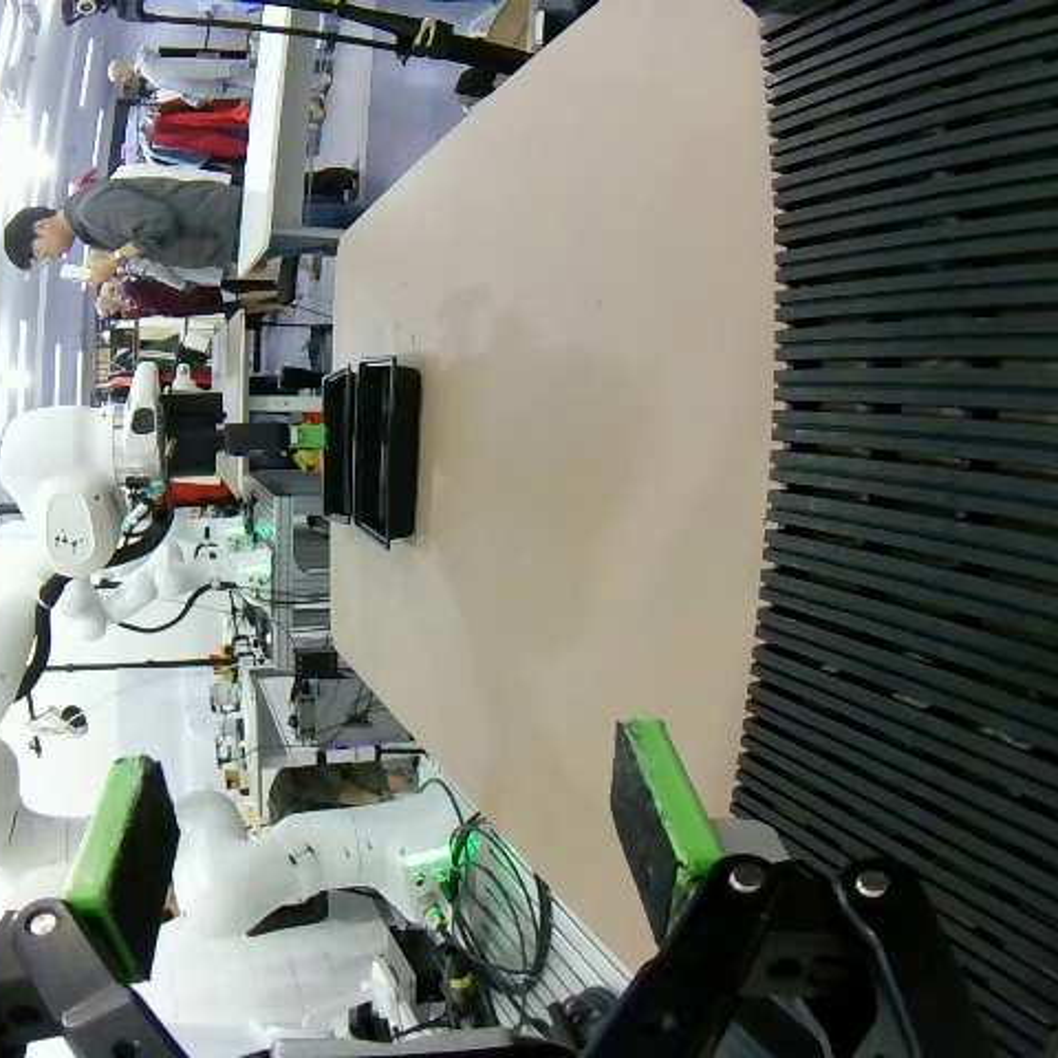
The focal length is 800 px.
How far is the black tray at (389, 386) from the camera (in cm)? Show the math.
Actual span ≈ 19.3 cm
Opposite edges: (386, 358), (386, 545)
Span in the image = 545 − 358 = 187 px
Distance = focal length × actual span ÷ span in the image = 800 × 19.3 ÷ 187 = 82.6 cm
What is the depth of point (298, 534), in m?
2.726
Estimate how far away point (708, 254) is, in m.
0.355
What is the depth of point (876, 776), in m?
0.249
